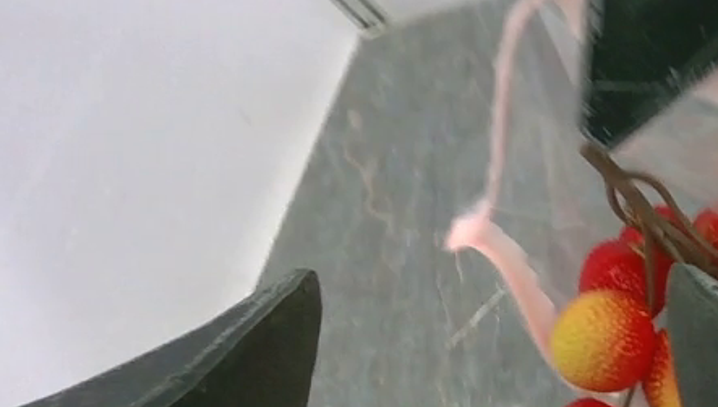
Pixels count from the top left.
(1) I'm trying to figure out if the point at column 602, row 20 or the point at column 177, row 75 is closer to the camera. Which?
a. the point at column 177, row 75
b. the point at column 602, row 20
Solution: b.
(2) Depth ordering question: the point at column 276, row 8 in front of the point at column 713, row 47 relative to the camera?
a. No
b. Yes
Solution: a.
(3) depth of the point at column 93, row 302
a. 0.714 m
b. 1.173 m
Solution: a.
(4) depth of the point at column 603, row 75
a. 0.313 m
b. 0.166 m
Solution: b.
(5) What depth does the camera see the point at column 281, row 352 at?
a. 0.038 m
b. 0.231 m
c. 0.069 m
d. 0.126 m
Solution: d.
